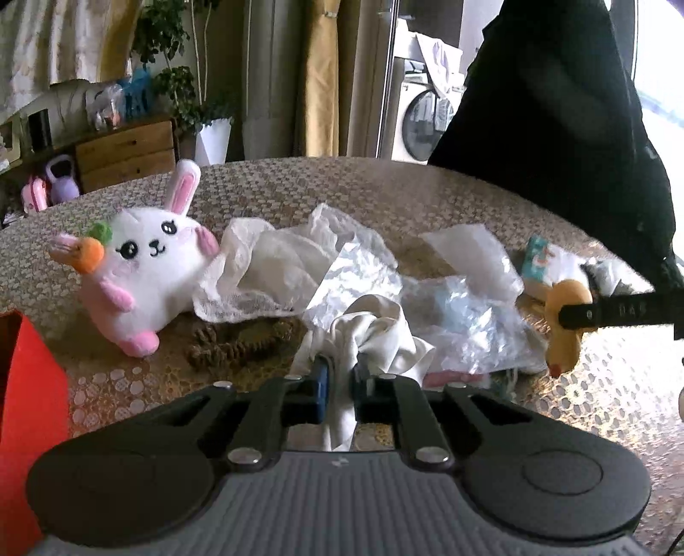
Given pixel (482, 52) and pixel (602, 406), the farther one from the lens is pixel (482, 52).
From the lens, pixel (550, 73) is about forty-nine centimetres away.
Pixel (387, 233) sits thirty-six centimetres from the camera.
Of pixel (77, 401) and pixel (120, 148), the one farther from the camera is pixel (120, 148).
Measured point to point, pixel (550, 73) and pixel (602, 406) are seventy-two centimetres apart.
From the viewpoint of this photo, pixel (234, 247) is twenty-one centimetres away.
